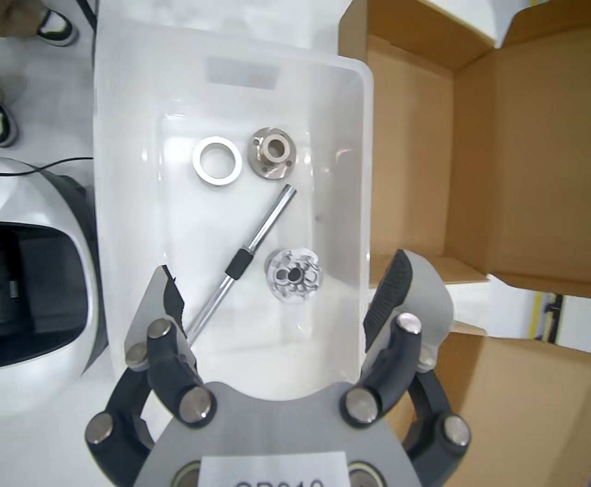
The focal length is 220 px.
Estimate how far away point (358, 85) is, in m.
0.181
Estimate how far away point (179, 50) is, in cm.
15.6
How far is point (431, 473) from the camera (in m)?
0.052
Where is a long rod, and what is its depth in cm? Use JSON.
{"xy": [243, 258], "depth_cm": 24.2}
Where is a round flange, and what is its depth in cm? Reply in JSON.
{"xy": [271, 149], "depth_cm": 24.7}
